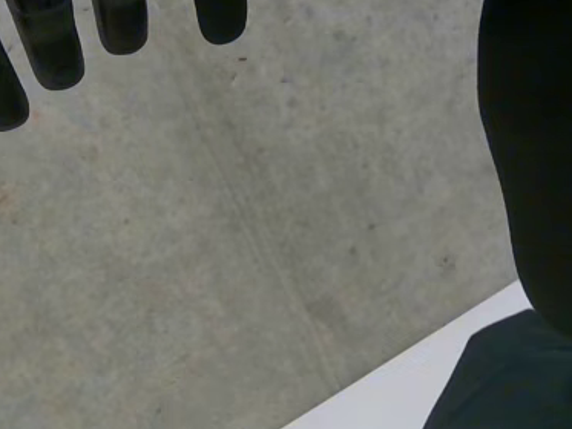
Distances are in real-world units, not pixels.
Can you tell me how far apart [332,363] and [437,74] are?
0.403m

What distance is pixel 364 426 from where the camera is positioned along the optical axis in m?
0.661

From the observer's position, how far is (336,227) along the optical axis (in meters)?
0.773

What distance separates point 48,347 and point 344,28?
1.726 ft

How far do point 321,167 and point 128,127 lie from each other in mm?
242

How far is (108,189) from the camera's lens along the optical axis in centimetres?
68.0

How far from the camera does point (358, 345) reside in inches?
30.80

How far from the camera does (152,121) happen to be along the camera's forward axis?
0.698m

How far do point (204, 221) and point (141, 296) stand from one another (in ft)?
0.381

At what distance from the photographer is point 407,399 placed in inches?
26.62

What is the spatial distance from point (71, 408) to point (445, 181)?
55.4 centimetres

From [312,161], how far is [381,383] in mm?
288

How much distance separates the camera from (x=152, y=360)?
27.35 inches

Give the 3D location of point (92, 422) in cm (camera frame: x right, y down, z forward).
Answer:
(-22.6, 24.3, 67.2)

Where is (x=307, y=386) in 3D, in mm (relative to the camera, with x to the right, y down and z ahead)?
(27, 221, 759)

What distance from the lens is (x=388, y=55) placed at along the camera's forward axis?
79.7 centimetres

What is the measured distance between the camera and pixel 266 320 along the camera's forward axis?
0.741 m

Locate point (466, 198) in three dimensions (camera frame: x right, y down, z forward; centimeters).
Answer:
(24.1, -2.0, 83.5)
